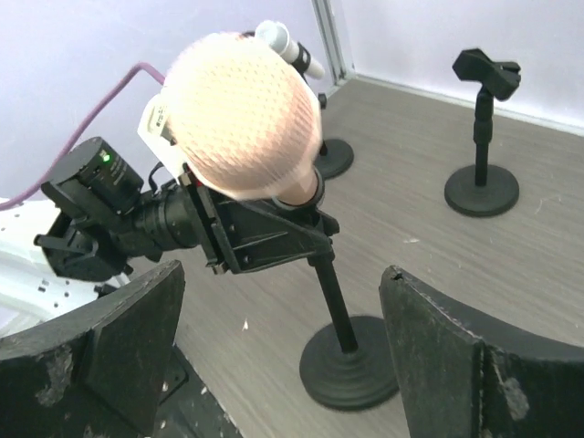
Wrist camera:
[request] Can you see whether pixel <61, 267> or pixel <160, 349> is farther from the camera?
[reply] Comparing how far pixel <61, 267> and pixel <160, 349> are from the camera, the farther is pixel <61, 267>.
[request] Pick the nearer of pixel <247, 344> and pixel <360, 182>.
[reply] Comparing how far pixel <247, 344> and pixel <360, 182> are from the camera, the nearer is pixel <247, 344>.
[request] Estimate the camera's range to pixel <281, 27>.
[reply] The distance from the camera to pixel <281, 27> is 56.5 centimeters.
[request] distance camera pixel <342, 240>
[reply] In camera coordinates, pixel <342, 240> has a depth of 65.8 centimeters.
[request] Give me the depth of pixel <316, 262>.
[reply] Pixel <316, 262> lies at roughly 33.6 centimeters from the camera.
